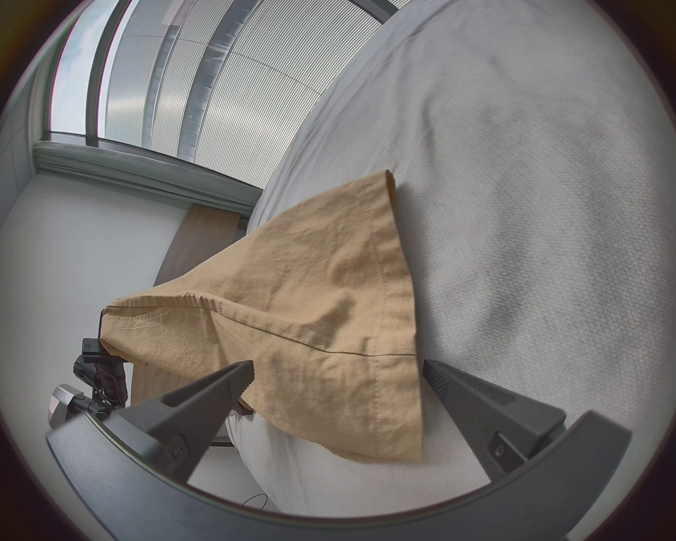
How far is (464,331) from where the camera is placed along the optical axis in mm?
84

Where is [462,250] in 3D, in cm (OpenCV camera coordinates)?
(7.3, -1.2, 9.4)

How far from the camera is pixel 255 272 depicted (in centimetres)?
18.9

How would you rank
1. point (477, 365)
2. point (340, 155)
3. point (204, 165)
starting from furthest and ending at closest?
point (204, 165)
point (340, 155)
point (477, 365)

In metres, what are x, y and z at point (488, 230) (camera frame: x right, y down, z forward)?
(0.084, -0.022, 0.083)

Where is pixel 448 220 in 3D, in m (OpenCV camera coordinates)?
(0.071, -0.032, 0.105)

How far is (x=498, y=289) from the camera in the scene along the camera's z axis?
0.241ft

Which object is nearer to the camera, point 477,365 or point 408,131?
point 477,365

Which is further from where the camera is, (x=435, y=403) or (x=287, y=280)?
(x=287, y=280)

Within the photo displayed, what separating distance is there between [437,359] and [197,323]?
0.784ft

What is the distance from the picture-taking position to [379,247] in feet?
0.418

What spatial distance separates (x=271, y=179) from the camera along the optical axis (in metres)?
1.010

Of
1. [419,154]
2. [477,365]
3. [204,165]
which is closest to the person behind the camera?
[477,365]

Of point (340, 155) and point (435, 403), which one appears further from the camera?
point (340, 155)

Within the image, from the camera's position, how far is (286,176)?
576mm

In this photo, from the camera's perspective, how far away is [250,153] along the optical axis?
103.1cm

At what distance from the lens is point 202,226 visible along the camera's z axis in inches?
42.56

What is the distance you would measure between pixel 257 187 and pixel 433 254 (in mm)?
1461

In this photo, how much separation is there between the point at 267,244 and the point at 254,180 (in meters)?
1.307

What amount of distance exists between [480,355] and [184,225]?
150.1 centimetres

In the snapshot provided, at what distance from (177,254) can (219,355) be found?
3.746 ft

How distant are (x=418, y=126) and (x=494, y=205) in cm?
11.4

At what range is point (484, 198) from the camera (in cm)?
8.5
